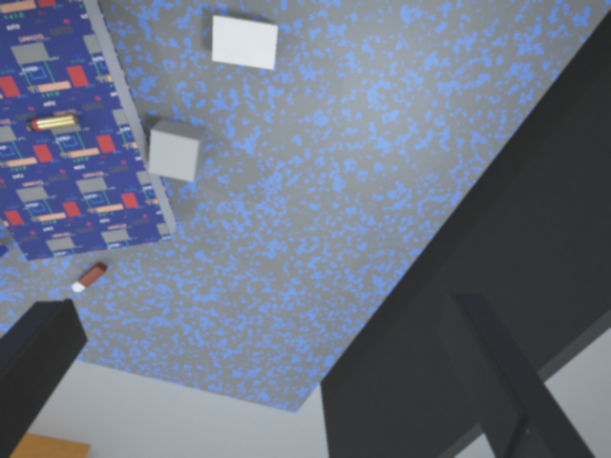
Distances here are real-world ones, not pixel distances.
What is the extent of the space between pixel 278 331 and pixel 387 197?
0.26m

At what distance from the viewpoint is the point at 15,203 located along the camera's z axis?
15.42 inches

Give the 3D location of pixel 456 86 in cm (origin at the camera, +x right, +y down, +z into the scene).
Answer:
(16.1, -15.2, 39.6)

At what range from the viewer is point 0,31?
31.3 centimetres

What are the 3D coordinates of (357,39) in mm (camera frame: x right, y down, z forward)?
(51, -187, 366)

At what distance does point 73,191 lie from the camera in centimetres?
38.9

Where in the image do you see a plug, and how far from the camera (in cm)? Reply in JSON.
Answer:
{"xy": [90, 277], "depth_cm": 47.1}

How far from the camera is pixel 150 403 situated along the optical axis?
2.01 meters

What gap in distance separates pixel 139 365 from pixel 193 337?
10.6cm

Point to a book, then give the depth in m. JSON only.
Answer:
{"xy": [80, 162], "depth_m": 0.374}

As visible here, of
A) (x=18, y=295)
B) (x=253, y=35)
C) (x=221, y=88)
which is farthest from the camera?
(x=18, y=295)

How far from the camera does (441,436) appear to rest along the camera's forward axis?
1.457 ft

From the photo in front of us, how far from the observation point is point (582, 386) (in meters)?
2.21

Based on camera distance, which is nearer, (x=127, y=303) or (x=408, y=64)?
(x=408, y=64)

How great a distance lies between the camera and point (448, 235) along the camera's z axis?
57.0 centimetres

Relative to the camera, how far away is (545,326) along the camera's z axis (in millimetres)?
378

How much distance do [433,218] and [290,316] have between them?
9.65 inches

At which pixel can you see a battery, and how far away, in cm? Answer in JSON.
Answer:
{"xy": [52, 122], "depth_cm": 34.3}

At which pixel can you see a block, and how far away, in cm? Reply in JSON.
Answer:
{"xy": [243, 41], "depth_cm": 32.3}

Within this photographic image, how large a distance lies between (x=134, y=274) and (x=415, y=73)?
1.374ft

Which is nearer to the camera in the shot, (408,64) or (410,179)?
(408,64)
